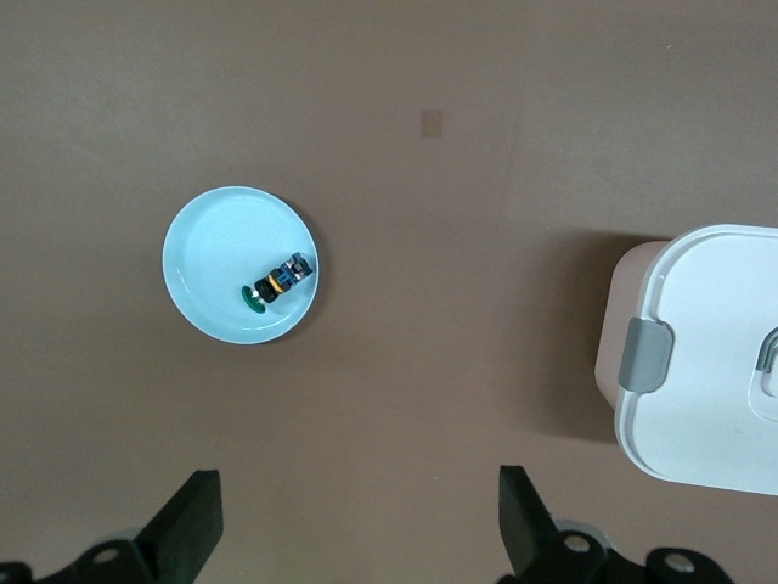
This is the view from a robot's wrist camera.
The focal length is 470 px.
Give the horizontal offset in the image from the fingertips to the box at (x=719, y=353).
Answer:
28.9 cm right
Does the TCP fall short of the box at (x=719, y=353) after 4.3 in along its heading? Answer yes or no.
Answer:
yes
